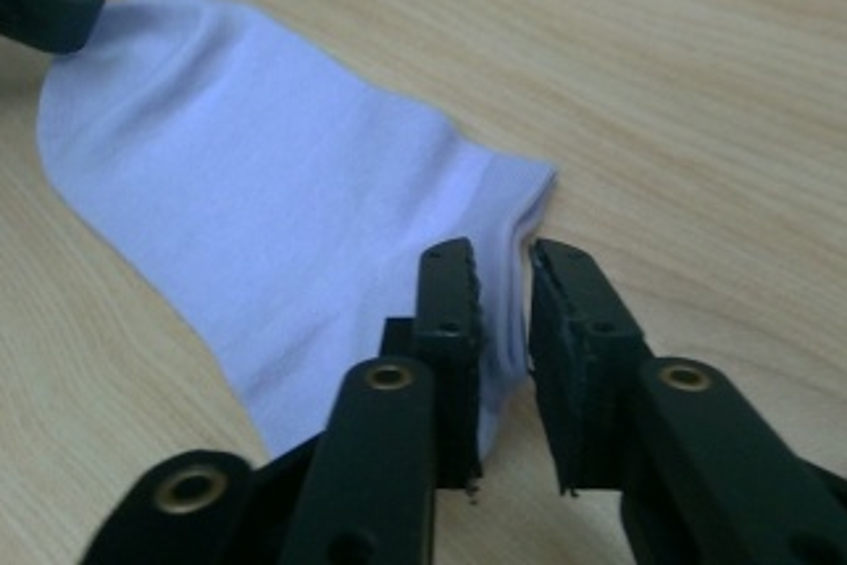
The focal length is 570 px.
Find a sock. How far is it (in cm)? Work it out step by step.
Pixel: (272, 180)
Endpoints: (218, 355), (362, 83)
Span in the image = √((362 − 218)² + (355 − 83)²) = 308 px
Real span ≈ 8.6 cm
Distance from the camera = focal length × real span ÷ span in the image = 570 × 8.6 ÷ 308 = 15.9 cm
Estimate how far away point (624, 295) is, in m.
0.132
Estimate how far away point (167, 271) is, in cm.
15.1
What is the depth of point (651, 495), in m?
0.066
